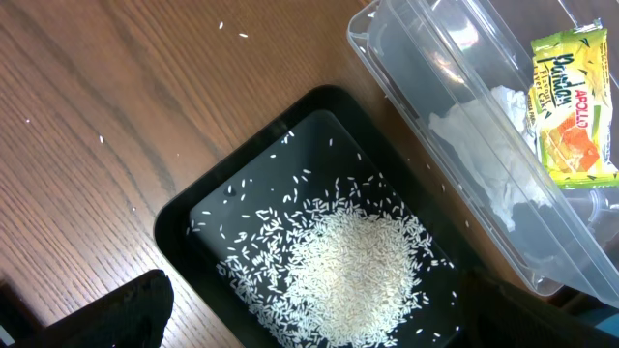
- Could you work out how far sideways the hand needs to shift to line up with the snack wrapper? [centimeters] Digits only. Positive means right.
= +21.4
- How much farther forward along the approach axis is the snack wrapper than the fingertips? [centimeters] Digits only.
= 18.6
